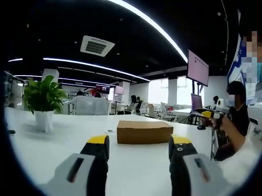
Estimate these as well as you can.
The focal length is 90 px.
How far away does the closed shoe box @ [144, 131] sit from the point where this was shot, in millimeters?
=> approx. 406 mm
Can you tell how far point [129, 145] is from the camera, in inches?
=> approx. 15.0 in
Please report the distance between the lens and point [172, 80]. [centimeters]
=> approx. 501.4 cm
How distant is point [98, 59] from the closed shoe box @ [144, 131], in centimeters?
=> approx. 375.2 cm
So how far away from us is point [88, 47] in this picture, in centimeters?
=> approx. 192.2 cm
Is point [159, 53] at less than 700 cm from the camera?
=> yes
